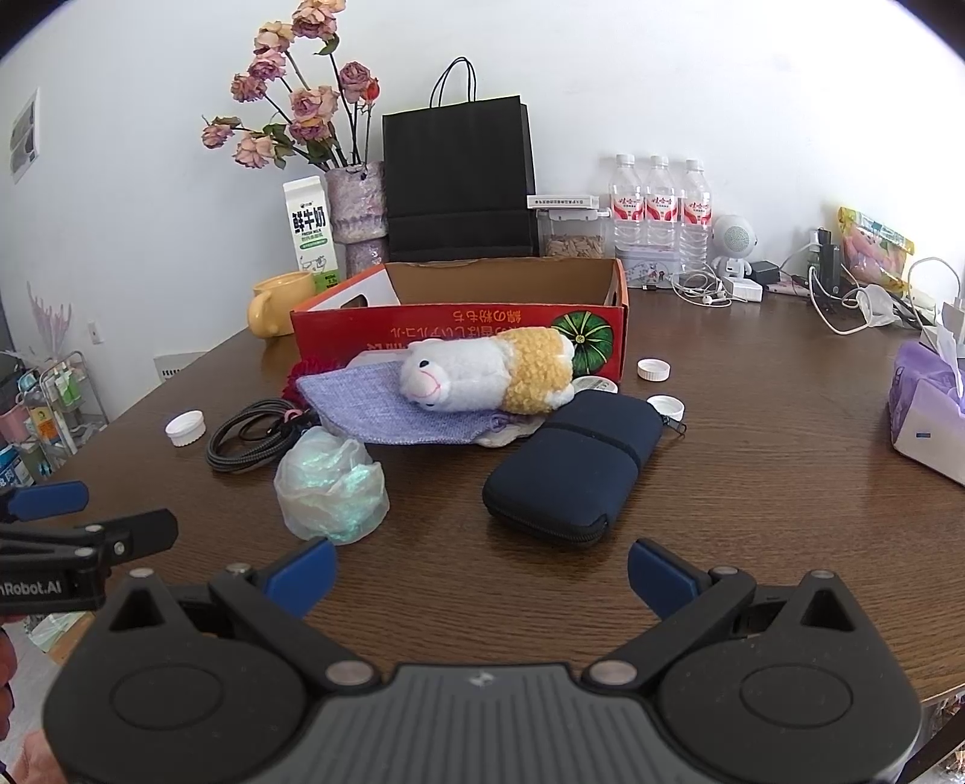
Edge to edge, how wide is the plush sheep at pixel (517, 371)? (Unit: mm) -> Around 48 mm, I'd say.
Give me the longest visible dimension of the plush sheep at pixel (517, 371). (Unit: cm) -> Best guess, 11.4 cm.
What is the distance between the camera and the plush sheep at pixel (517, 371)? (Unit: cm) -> It's about 28.5 cm away.
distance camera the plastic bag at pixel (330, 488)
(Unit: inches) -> It's about 8.5 in away.
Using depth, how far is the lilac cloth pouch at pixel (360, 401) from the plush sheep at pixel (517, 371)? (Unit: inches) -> roughly 4.1 in
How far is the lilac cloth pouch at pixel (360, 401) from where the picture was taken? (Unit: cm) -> Approximately 29.0 cm.
